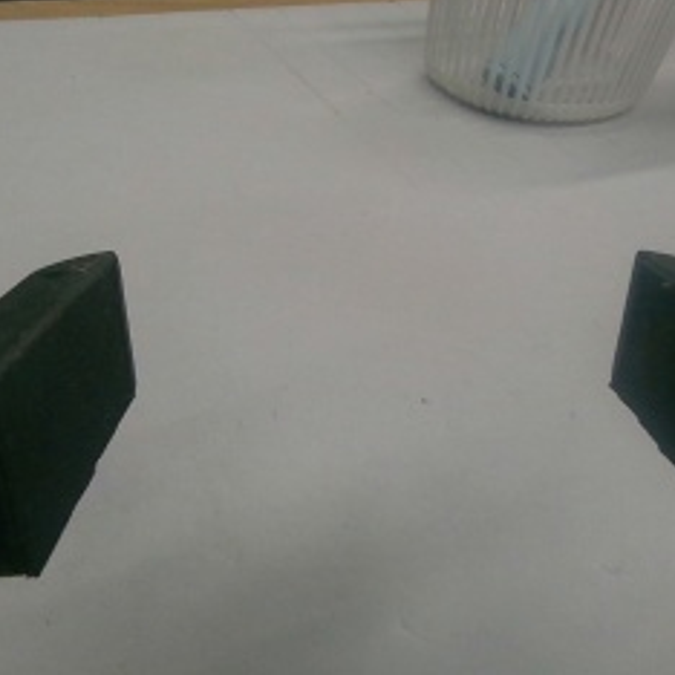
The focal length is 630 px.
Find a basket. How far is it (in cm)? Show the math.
Position in the image: (555, 47)
Endpoints: (425, 53), (664, 53)
Size in pixels = 664 - 425 = 239 px
Physical size ≈ 12.0 cm
Distance from the camera = focal length * physical size / size in pixels = 630 * 12.0 / 239 = 31.6 cm
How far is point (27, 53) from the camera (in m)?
0.314
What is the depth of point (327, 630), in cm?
13.0
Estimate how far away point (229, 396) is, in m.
0.171
